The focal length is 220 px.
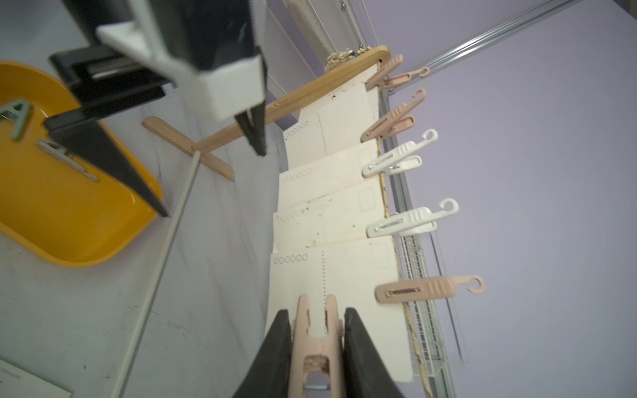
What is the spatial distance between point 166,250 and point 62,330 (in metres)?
0.156

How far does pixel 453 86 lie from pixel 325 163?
0.624 metres

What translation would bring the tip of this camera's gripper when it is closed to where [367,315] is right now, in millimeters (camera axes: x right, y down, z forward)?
(44, 43, 91)

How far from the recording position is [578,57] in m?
0.522

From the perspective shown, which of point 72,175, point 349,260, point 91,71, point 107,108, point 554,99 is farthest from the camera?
point 554,99

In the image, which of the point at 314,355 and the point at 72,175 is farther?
the point at 72,175

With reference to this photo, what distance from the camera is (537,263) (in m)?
0.442

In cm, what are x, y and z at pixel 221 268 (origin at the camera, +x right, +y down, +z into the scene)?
(-21.7, 16.0, 51.9)

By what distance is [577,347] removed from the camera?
1.248 ft

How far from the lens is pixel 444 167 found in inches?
23.83

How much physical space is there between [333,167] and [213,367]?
0.458 metres

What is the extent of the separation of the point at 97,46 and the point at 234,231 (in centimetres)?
49.1

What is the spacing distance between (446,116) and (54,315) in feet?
2.927

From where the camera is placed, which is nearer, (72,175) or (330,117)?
(330,117)

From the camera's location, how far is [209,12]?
8.0 cm

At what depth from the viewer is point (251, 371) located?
6.4 centimetres

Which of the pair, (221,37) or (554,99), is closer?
(221,37)

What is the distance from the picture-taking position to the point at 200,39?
0.082 meters

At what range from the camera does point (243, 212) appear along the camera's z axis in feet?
2.039

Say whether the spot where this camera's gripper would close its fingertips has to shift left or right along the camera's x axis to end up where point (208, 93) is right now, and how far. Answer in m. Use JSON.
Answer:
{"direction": "left", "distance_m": 0.045}

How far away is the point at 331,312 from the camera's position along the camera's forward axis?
93 mm

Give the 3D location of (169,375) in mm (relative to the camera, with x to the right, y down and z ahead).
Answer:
(-250, 292, 385)

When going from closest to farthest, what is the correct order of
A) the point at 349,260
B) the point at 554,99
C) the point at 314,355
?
the point at 314,355
the point at 349,260
the point at 554,99

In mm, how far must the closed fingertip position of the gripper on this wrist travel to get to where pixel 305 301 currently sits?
9

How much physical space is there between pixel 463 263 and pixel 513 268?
0.085 m

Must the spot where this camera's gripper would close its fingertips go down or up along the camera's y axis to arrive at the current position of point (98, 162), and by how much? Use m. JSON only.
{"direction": "up", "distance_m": 0.069}

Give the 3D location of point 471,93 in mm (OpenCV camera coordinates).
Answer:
(449, -269, 636)
